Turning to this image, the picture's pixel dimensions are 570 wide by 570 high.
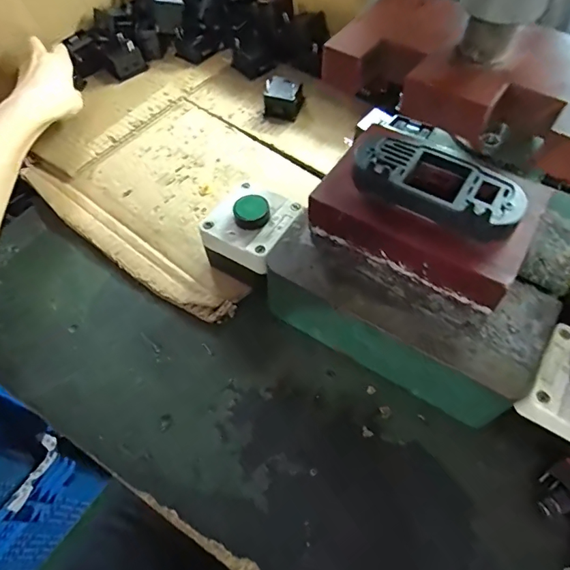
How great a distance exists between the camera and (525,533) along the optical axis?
283mm

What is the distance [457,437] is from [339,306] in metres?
0.13

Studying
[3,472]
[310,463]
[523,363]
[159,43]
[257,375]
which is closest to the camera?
[523,363]

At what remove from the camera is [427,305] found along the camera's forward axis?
11.92 inches

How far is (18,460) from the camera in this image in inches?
28.30

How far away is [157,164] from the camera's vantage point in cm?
46.0

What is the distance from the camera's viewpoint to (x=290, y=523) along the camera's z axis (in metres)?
0.29

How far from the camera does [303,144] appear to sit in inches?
18.65

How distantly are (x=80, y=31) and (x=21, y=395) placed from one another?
1.459ft

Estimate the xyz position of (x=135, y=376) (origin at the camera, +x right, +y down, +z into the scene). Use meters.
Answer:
(-0.118, 0.072, 0.349)

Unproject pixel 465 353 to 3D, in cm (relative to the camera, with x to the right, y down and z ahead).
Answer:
(11.6, 4.4, 28.5)

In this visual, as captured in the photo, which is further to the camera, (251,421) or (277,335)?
(277,335)

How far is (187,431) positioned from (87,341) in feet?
0.38

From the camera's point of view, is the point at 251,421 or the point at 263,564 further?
the point at 251,421

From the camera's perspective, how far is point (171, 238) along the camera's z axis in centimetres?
41.5

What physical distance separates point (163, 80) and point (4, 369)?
1.211 feet

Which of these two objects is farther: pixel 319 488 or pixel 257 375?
pixel 257 375

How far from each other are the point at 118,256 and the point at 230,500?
23.1 centimetres

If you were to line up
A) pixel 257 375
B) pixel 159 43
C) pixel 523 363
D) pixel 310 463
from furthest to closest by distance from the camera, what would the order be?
pixel 159 43
pixel 257 375
pixel 310 463
pixel 523 363

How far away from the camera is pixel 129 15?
54.4cm

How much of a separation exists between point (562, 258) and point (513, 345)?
0.09 m

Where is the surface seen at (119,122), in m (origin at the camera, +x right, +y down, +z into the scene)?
(-0.182, -0.179, 0.485)

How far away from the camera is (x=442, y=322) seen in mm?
296
